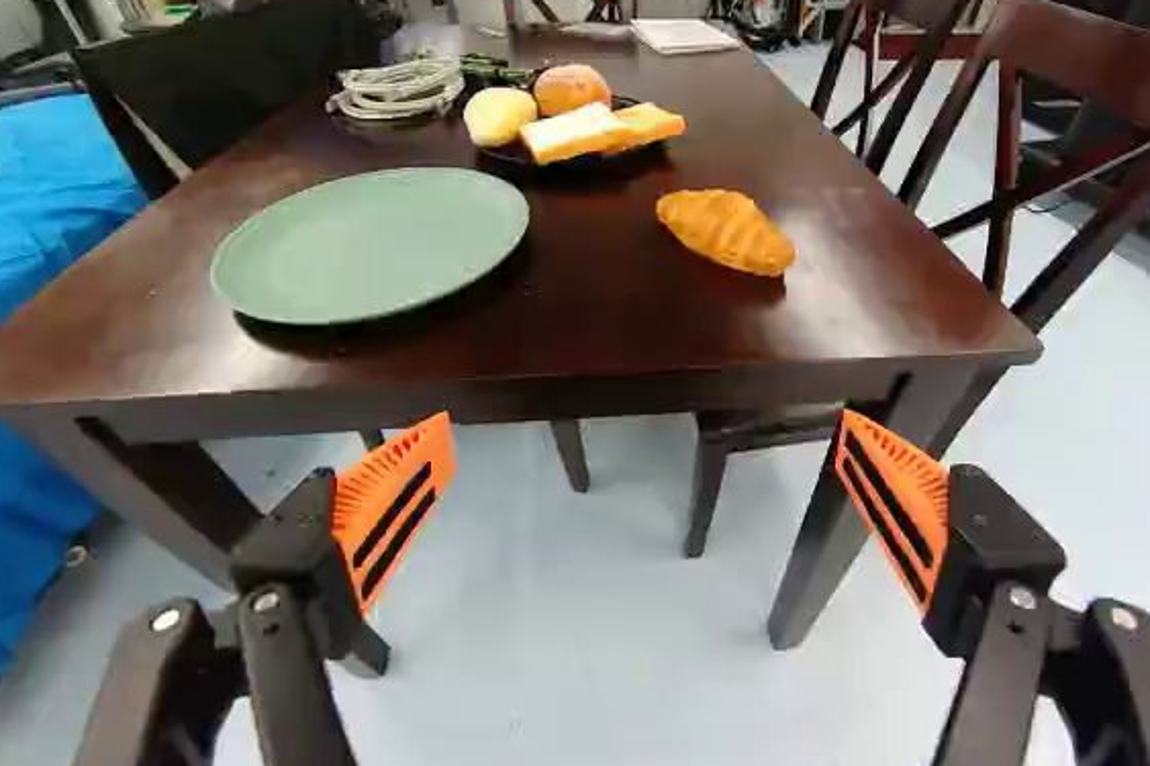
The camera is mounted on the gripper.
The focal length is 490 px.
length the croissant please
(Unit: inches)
Roughly 5.2 in at its longest.

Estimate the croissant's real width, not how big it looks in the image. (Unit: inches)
Around 2.5 in, I'd say.

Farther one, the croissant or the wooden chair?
That would be the wooden chair.

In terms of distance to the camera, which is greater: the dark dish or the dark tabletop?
Looks like the dark dish.

